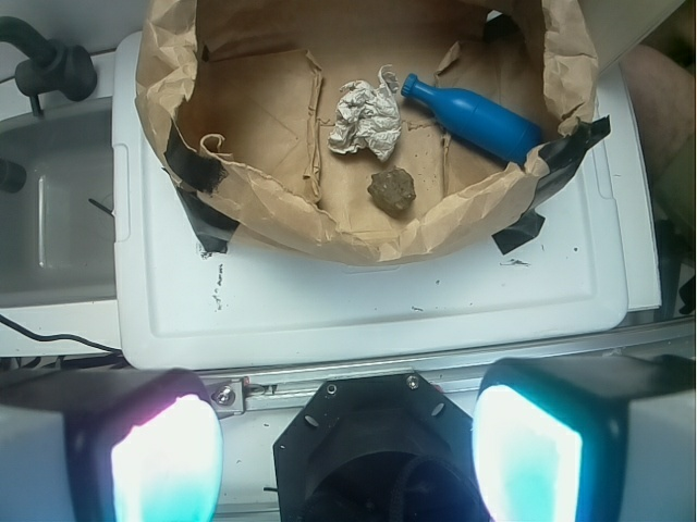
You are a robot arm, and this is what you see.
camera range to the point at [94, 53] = 32 centimeters
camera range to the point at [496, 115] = 26 centimeters
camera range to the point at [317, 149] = 29 centimeters
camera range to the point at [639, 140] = 29 centimeters
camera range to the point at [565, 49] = 19 centimeters
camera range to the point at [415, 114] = 30 centimeters
